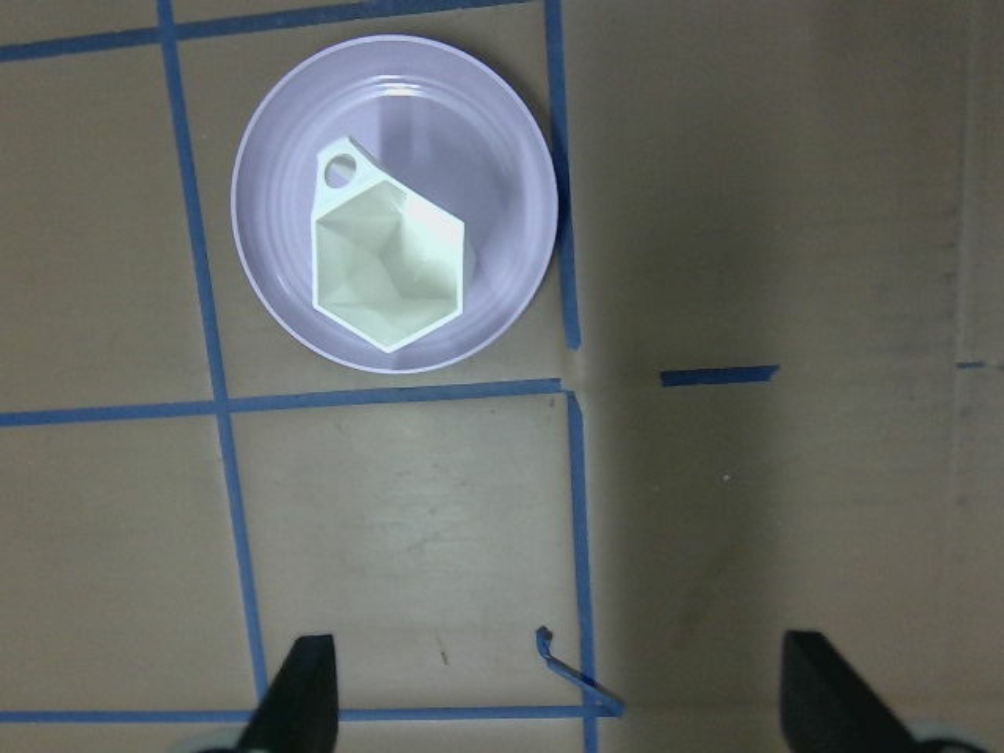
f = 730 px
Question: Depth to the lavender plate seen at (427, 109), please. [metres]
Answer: 0.441 metres.

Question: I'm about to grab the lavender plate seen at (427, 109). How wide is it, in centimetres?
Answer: 19.9 centimetres.

